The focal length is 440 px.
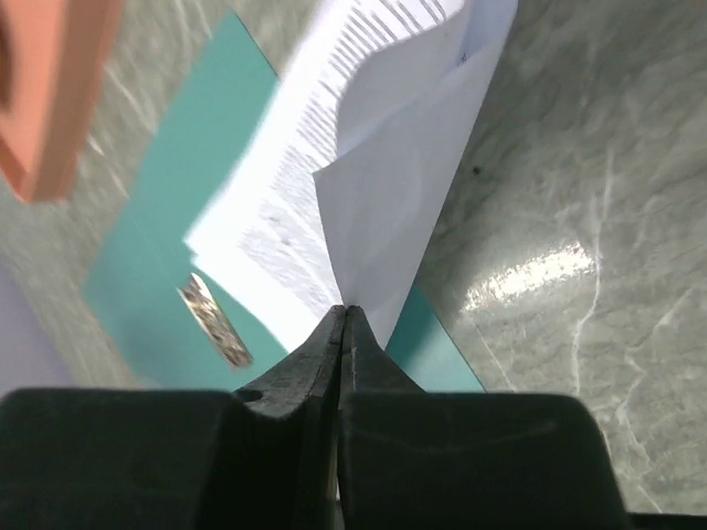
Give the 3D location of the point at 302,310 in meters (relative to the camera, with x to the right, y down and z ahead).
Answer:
(-0.046, 0.037, 0.332)

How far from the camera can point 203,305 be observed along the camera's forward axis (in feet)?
1.37

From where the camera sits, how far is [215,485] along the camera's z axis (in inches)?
1.25

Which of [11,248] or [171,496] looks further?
[11,248]

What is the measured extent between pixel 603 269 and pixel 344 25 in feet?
0.60

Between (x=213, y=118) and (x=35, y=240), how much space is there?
0.48 metres

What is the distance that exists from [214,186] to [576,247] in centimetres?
26.5

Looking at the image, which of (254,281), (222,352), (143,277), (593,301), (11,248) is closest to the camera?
(593,301)

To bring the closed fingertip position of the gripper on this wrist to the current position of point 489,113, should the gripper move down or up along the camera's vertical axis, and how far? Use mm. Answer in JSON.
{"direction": "up", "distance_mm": 91}

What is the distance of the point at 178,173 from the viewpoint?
14.47 inches

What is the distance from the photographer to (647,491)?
0.23m

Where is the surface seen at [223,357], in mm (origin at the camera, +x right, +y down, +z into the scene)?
(-138, 94, 431)

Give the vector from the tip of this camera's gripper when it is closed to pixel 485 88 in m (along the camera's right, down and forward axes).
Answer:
(0.061, -0.097, 0.046)

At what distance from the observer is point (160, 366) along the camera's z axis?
0.53 meters

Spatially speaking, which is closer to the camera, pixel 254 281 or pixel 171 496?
pixel 171 496

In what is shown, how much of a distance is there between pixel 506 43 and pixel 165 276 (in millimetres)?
381

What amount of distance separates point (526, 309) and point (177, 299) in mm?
349

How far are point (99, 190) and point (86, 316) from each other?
247 millimetres

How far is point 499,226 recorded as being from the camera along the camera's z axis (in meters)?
0.23

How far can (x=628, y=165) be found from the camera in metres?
0.18

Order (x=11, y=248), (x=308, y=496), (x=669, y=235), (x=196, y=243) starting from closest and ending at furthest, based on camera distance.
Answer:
(x=308, y=496)
(x=669, y=235)
(x=196, y=243)
(x=11, y=248)

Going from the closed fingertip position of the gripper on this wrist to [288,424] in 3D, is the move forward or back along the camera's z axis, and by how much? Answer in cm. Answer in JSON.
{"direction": "back", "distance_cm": 10.4}

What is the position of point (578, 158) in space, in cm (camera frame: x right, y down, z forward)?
(9.7, -4.7, 19.5)

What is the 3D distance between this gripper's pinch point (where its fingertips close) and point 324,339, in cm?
4.1

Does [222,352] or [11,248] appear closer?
[222,352]

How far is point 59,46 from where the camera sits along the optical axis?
33.6 cm

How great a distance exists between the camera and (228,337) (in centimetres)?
41.2
